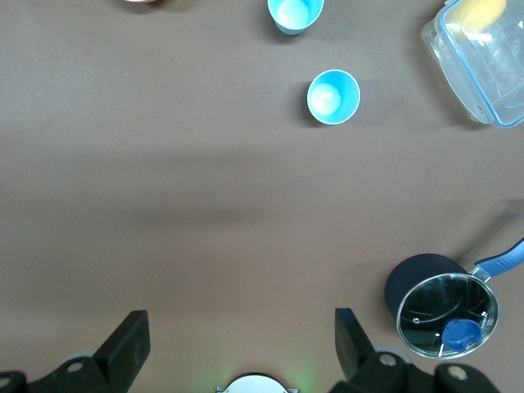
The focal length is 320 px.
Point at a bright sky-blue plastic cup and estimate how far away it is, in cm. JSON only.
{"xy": [333, 93], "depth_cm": 52.3}
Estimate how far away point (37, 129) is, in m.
0.570
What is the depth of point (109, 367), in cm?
11.3
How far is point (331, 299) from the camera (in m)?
0.636
